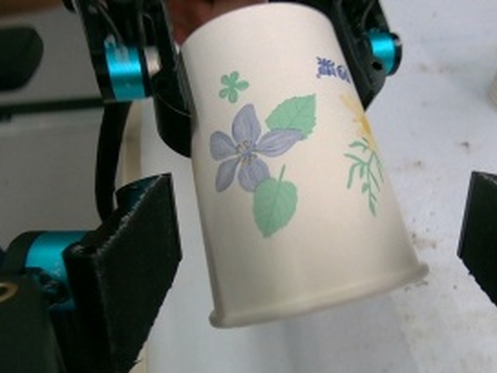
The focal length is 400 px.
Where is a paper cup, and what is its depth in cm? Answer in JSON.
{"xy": [309, 242], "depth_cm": 10.7}
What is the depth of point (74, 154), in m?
1.227
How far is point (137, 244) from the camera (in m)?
0.086
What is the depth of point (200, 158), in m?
0.126
